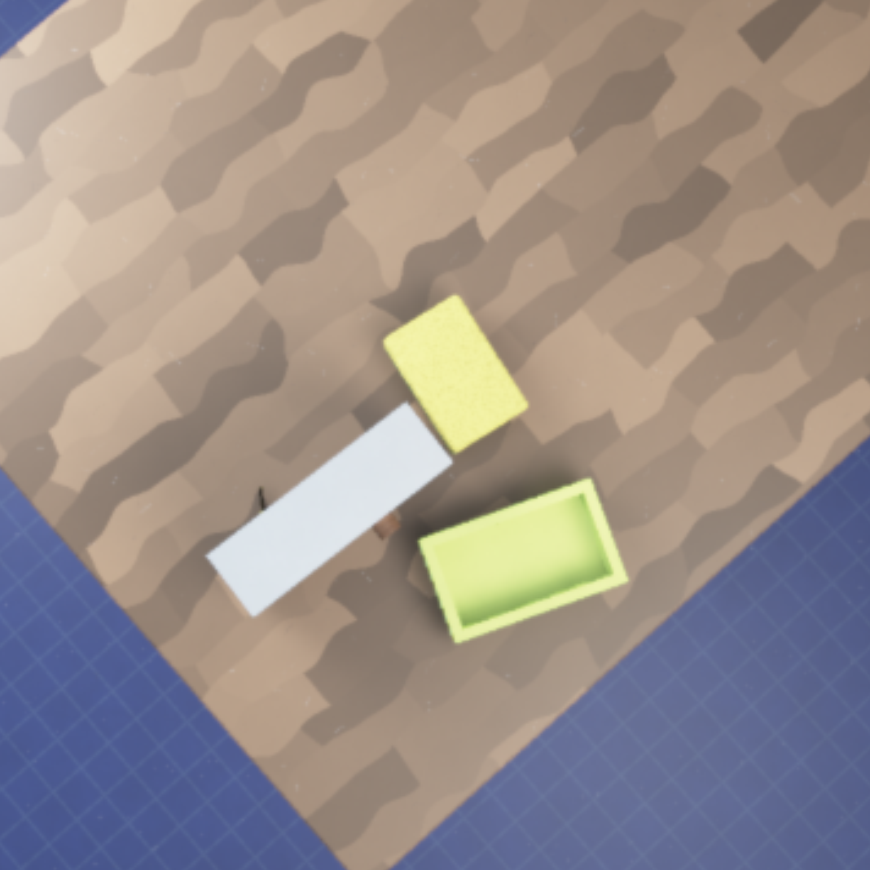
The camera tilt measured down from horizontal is 84°.
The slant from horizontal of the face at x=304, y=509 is 0°.
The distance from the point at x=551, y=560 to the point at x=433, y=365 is 19.1 centimeters.
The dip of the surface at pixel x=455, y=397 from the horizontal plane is 0°.
